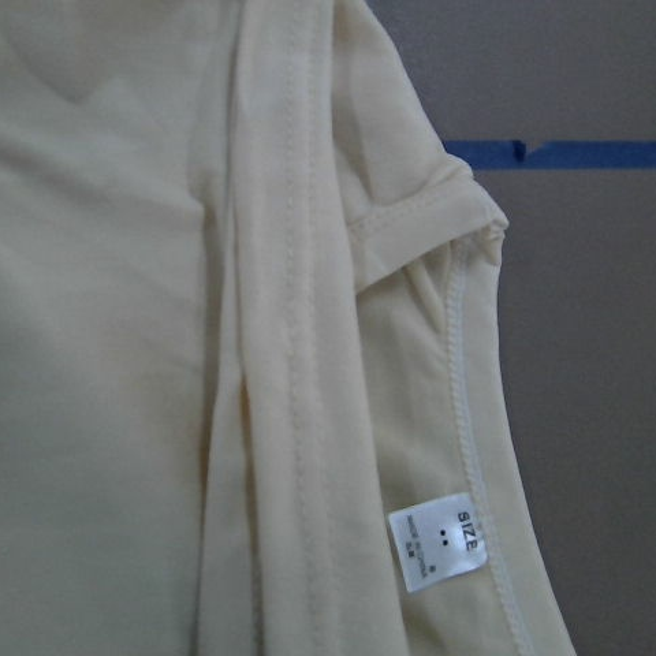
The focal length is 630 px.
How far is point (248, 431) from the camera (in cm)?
16.1
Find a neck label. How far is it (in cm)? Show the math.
Pixel: (438, 545)
Edge pixels: (426, 501), (450, 578)
Span in pixels = sqrt((450 - 426)**2 + (578 - 501)**2) = 81 px
Actual span ~ 2.1 cm
Depth = focal length * actual span / span in pixels = 630 * 2.1 / 81 = 16.3 cm
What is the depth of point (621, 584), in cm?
18.3
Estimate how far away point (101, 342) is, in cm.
16.1
